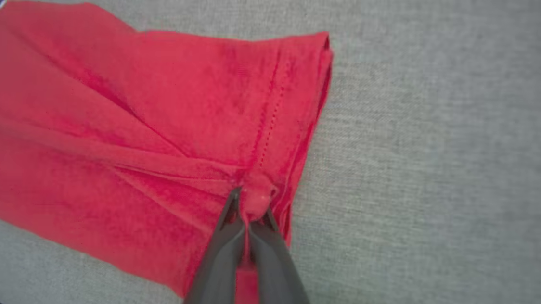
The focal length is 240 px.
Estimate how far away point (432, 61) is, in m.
0.096
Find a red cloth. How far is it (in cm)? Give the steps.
Location: (106, 123)
Edge pixels: (102, 259), (131, 28)
Apparent span = sqrt((131 - 102)**2 + (259 - 28)**2) = 233 px
Physical span ~ 12.8 cm
Distance = focal length * physical span / apparent span = 240 * 12.8 / 233 = 13.2 cm
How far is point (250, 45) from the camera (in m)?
0.108
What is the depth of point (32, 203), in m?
0.143
